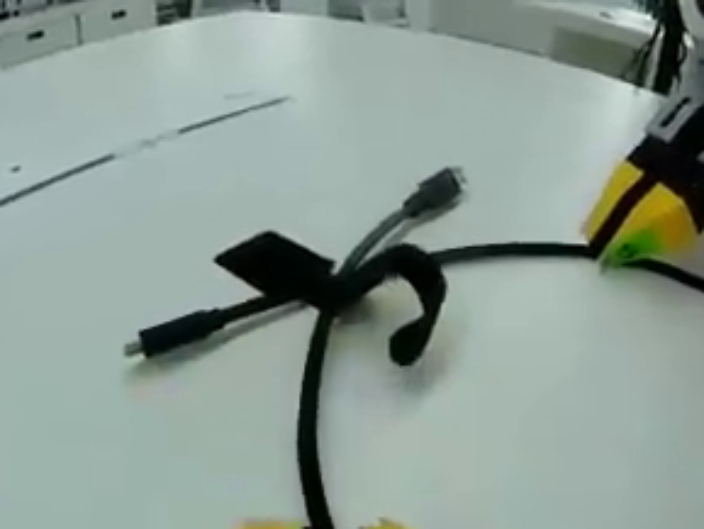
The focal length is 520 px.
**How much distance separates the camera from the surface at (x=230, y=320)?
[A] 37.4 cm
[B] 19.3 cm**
[B] 19.3 cm

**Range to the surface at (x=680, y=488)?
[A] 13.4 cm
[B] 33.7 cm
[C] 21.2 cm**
[A] 13.4 cm

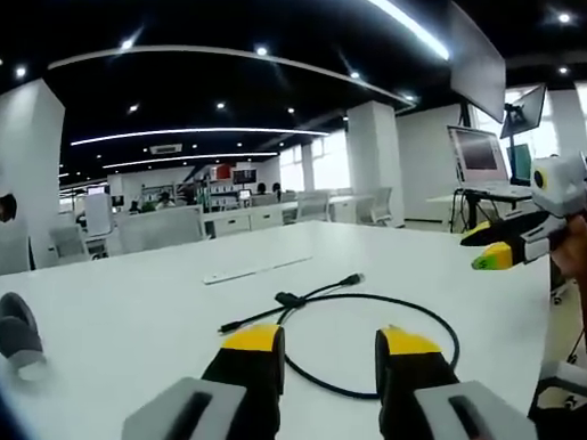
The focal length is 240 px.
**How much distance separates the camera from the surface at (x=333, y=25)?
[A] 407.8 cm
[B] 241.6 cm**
[B] 241.6 cm

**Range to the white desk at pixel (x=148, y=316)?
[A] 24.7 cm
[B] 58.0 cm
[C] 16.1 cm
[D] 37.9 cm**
[D] 37.9 cm

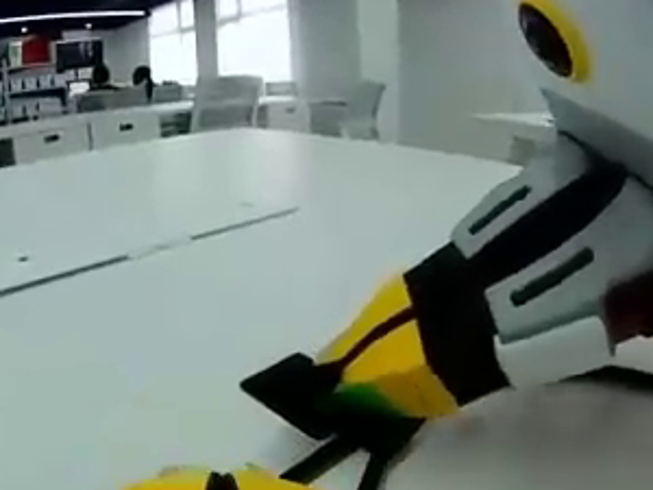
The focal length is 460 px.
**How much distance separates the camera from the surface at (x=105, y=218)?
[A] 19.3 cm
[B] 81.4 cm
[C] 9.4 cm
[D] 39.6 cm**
[D] 39.6 cm

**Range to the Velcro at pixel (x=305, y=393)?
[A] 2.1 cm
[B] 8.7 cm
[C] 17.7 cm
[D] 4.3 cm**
[C] 17.7 cm

